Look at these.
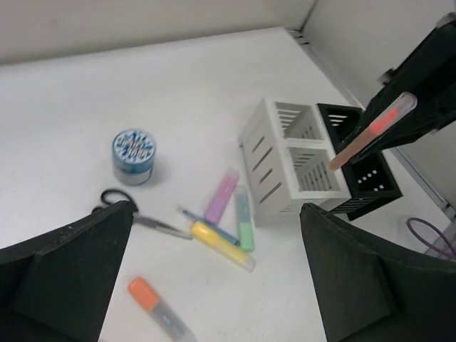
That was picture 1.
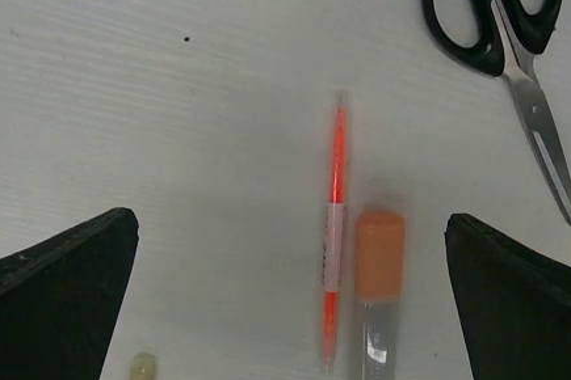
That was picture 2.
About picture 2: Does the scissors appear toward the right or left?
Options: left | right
right
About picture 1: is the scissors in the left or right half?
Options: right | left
left
